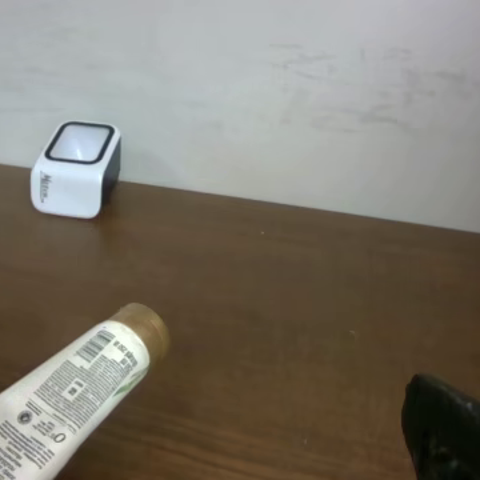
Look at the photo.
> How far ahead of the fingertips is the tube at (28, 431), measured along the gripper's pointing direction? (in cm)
approx. 9.9 cm
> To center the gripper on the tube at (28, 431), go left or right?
left
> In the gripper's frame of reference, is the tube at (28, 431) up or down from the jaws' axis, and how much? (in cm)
down by 12.4 cm
